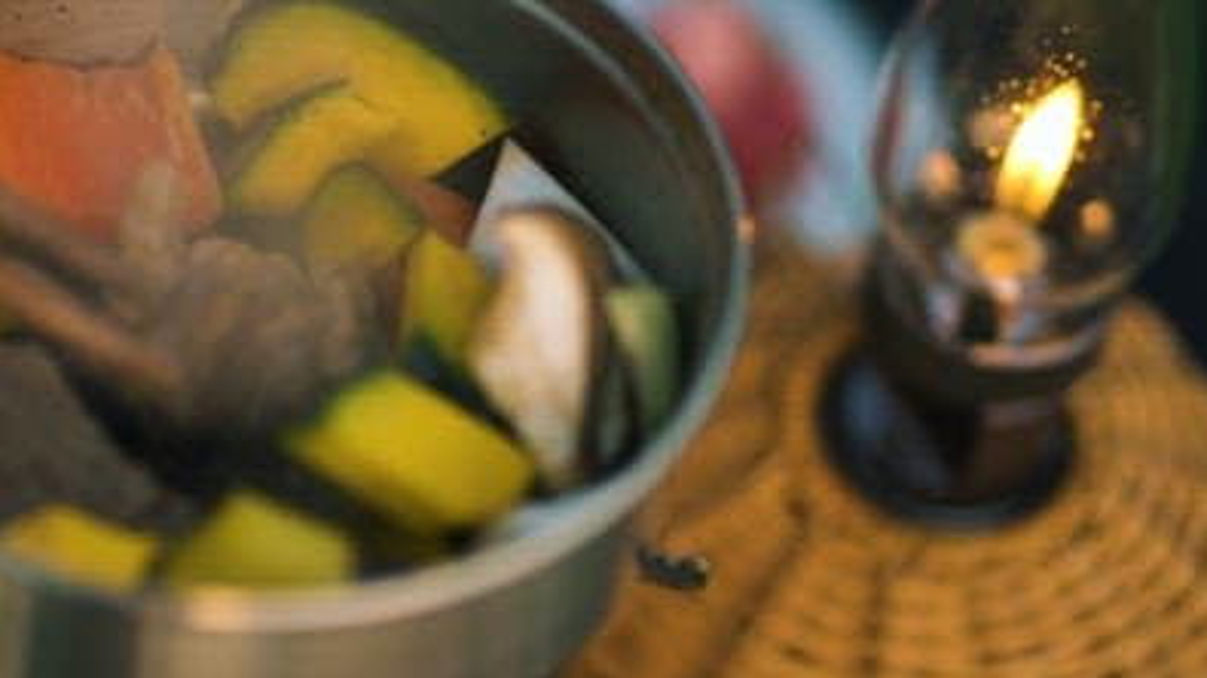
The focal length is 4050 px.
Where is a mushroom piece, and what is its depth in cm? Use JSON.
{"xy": [554, 346], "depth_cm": 58.9}
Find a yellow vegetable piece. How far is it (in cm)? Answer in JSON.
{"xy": [368, 68], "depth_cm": 62.8}
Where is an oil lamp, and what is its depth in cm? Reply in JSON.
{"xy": [1022, 163], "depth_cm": 71.1}
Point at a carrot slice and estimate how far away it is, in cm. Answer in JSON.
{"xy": [77, 132], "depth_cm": 61.4}
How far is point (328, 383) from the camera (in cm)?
58.0
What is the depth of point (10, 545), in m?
0.528
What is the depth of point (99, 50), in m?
0.636
